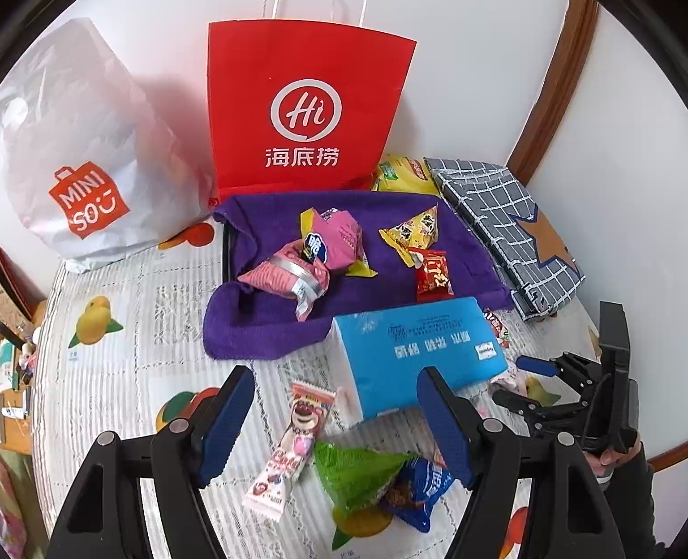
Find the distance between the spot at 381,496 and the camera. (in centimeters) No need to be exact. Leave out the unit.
15
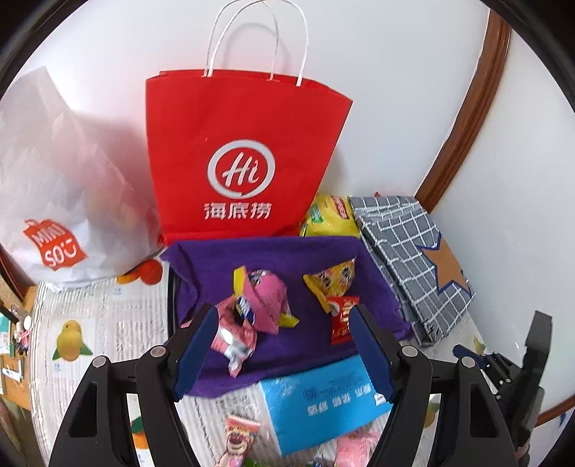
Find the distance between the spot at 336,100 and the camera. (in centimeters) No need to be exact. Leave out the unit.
20
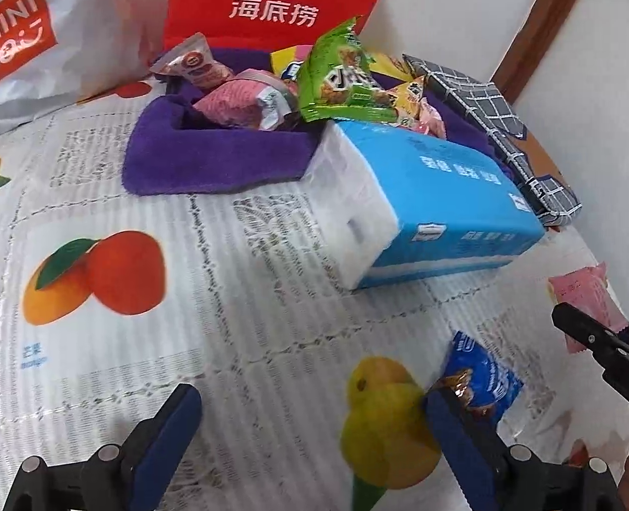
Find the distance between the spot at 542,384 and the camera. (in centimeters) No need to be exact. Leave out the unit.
16
